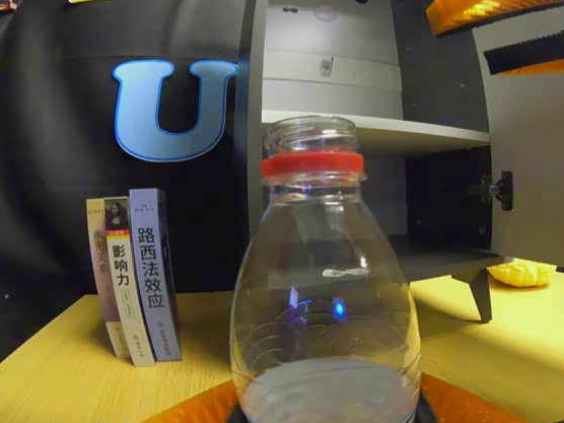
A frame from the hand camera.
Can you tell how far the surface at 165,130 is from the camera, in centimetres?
73.8 cm.
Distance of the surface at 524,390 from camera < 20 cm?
No.
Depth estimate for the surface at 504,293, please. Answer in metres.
0.575 m.
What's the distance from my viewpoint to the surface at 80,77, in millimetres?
660 mm.
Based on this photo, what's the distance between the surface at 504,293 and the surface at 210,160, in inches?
30.4 in.
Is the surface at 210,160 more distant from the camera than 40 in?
No.
